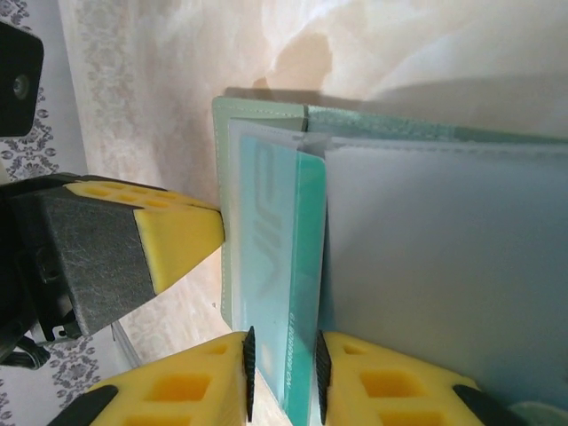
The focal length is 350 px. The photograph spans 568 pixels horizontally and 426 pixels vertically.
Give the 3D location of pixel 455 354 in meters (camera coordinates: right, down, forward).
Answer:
(0.034, 0.027, 0.068)

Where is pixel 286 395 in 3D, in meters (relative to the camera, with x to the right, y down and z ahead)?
(0.001, 0.055, 0.107)

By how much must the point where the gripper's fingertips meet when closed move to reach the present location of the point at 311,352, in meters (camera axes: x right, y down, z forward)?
(0.007, 0.004, 0.008)

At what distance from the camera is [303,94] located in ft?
0.336

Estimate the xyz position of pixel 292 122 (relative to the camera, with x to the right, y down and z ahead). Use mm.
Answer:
(2, -27, 100)

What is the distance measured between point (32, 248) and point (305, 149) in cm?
11.3

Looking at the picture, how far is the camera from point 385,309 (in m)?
0.079

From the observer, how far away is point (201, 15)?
145mm

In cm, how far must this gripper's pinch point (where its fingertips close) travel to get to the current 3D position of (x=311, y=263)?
2.4

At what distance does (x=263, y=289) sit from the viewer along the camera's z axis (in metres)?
0.117

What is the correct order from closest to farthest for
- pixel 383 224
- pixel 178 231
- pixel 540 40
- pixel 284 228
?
pixel 540 40
pixel 383 224
pixel 284 228
pixel 178 231

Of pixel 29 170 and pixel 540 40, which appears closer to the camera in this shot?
pixel 540 40

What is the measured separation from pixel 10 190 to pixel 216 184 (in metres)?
0.081

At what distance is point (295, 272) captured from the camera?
9.5cm

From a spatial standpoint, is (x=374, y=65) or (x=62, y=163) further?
(x=62, y=163)

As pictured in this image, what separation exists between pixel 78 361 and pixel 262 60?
694mm

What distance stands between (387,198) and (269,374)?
0.257 ft

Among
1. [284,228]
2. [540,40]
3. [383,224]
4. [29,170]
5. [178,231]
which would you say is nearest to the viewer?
[540,40]

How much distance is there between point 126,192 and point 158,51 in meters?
0.091

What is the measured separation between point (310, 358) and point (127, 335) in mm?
474

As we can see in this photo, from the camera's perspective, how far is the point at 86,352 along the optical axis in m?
0.626

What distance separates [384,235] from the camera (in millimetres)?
75

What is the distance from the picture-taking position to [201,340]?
0.222 m

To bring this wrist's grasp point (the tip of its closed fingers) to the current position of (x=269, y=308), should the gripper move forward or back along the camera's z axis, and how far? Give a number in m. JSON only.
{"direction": "forward", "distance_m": 0.020}

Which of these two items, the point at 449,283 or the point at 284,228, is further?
the point at 284,228

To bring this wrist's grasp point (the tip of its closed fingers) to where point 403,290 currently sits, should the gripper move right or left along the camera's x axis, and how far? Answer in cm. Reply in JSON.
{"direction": "right", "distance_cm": 2.5}

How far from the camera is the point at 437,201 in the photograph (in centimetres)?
6.3
